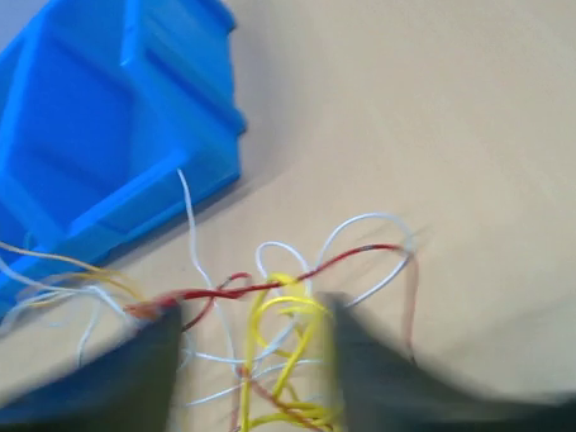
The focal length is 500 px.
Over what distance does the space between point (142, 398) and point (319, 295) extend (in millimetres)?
194

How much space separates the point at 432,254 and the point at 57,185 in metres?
0.287

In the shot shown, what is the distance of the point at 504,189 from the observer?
0.812 feet

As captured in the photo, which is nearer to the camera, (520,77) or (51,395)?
(51,395)

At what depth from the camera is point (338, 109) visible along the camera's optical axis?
340mm

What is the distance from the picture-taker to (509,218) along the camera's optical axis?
239mm

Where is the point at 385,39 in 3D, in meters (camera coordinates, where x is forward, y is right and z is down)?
(0.344, 0.065, -0.118)

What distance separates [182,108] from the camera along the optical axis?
0.320 m

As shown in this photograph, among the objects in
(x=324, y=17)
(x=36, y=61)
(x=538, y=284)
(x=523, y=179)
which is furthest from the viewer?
(x=36, y=61)

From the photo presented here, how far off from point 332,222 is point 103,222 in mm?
173

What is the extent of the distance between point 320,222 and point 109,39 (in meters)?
0.321

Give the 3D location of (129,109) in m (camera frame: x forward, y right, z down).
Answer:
(0.511, -0.161, -0.108)

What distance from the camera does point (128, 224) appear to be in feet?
1.211

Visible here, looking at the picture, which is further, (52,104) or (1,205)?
(1,205)

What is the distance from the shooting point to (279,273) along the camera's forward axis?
307 mm

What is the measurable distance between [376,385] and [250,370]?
0.208 metres

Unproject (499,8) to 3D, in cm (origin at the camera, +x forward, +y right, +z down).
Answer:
(29.9, 12.3, -12.1)

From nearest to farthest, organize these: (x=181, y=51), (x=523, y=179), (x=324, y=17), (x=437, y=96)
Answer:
(x=523, y=179)
(x=437, y=96)
(x=181, y=51)
(x=324, y=17)

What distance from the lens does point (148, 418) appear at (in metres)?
0.099

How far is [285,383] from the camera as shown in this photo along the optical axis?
26.7 cm

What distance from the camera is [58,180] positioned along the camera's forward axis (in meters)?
0.388

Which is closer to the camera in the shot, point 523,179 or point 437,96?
point 523,179

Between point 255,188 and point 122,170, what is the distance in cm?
16.7
